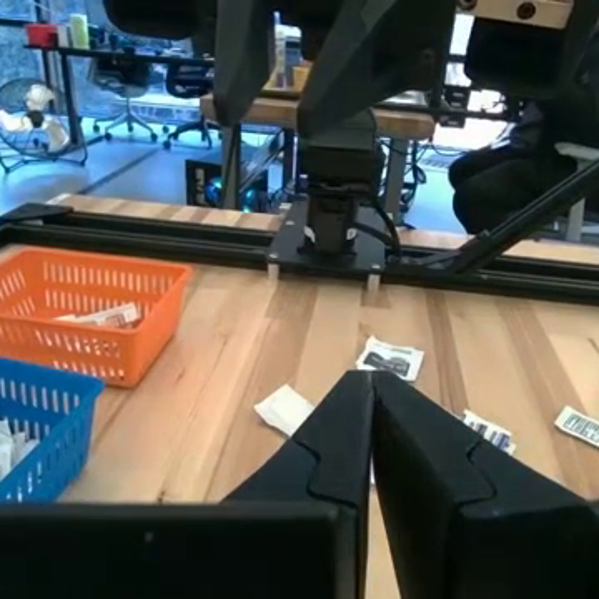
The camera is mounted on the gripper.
- If arms enter from the left and right edges of the photo and the nearer arm always does the grasp, should the right arm take the blue tray at (32,396)?
= no
- If someone accidentally deleted half the image and the part of the blue tray at (32,396) survived, which half went, left or right?
= right
